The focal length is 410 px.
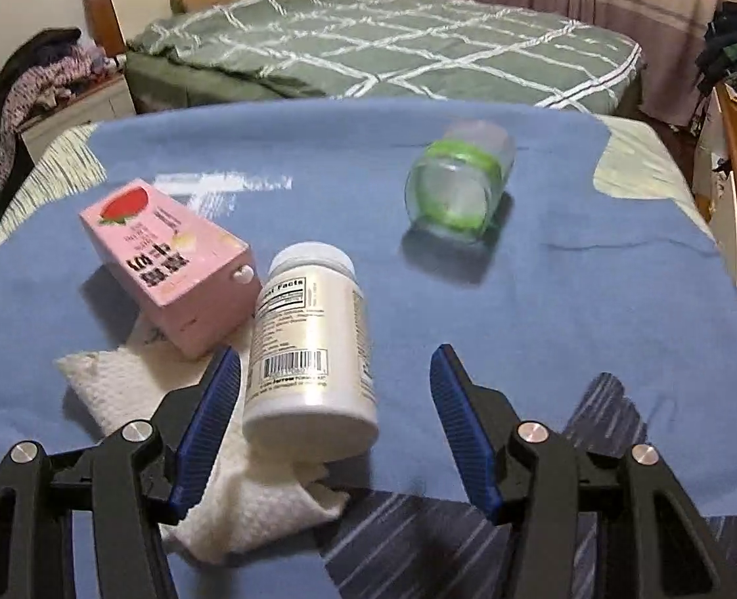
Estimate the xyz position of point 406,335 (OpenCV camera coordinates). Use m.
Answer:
(0.017, 0.017, 0.186)

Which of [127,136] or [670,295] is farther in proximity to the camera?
[127,136]

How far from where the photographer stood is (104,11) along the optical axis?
131.5 cm

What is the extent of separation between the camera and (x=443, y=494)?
0.139 metres

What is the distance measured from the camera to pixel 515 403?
0.160 meters

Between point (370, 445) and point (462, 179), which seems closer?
point (370, 445)

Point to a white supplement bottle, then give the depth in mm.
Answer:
(312,356), 126 mm

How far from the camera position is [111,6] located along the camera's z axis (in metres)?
1.330

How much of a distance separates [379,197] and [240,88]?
0.973 m

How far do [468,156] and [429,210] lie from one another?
0.039 metres

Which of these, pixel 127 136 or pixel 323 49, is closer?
pixel 127 136

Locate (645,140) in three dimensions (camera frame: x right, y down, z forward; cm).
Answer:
(24.9, -13.0, 27.4)

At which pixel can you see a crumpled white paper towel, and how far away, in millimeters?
(246, 514), 118 millimeters

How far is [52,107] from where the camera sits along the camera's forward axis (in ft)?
3.944

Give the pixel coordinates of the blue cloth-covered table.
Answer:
(568,284)

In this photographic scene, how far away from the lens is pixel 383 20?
1399mm

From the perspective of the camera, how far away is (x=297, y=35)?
1.242 meters

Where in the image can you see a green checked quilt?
(391, 35)

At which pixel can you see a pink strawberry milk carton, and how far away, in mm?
(171,261), 162 mm

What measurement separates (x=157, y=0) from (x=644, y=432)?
2443mm

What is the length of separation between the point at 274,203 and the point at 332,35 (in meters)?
1.307

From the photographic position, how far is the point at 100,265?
0.728 feet
